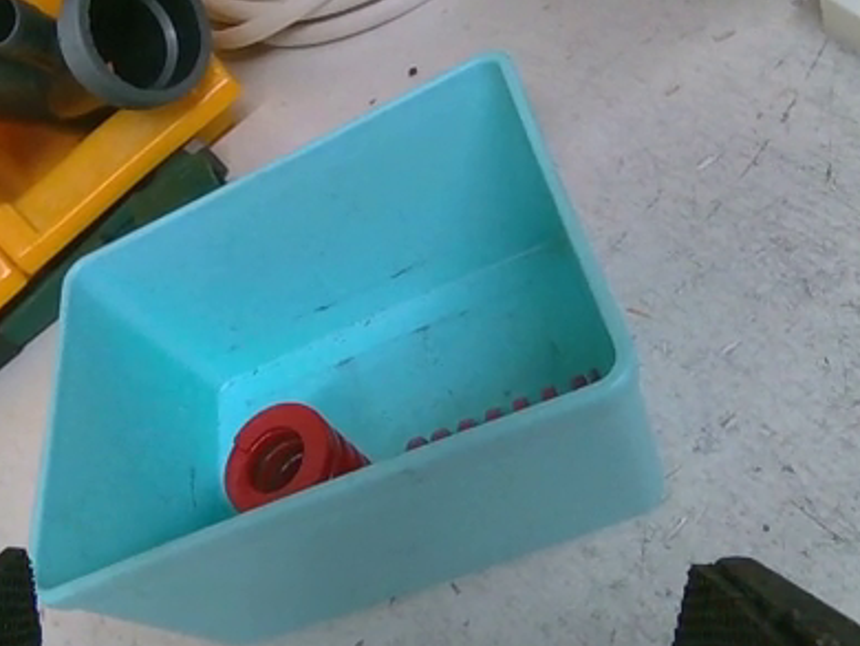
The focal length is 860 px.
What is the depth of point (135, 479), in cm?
23.5
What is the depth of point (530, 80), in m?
0.315
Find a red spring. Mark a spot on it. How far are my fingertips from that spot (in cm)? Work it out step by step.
Where the fingertips would meet: at (366, 608), depth ≈ 9.5 cm
Red spring: at (289, 450), depth ≈ 21.2 cm
Forward = object depth - fingertip depth = 21.2 - 9.5 = 11.7 cm
Right of the fingertips ≈ -1.8 cm
Down from the fingertips ≈ 0.2 cm
Total distance = √(forward² + right² + down²) = √(11.7² + (-1.8)² + 0.2²) = 11.8 cm
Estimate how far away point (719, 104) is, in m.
0.267
